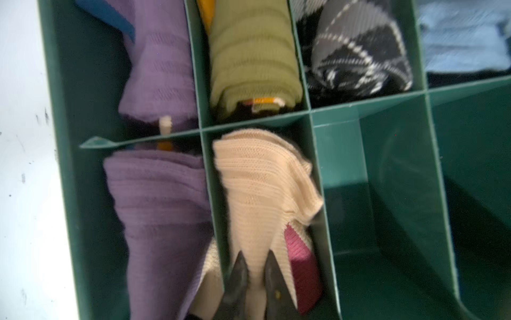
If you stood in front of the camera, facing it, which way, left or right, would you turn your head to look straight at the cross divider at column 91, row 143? right
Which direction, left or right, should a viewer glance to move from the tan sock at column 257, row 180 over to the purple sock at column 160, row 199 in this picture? left
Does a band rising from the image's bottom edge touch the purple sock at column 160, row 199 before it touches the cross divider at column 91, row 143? yes
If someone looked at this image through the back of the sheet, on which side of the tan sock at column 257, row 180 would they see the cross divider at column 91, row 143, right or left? right
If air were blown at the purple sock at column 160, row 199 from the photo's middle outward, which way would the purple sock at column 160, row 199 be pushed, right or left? left
